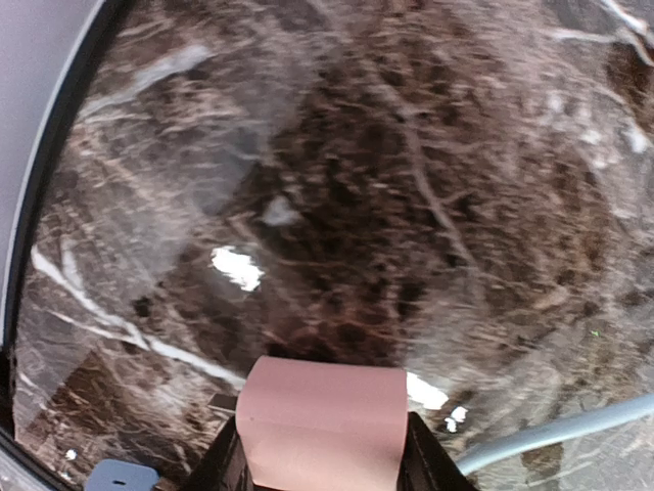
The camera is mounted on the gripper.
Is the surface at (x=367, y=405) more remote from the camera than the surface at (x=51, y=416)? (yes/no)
No
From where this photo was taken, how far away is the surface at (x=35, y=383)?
5.0 inches
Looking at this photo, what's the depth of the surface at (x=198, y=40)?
2.8 inches
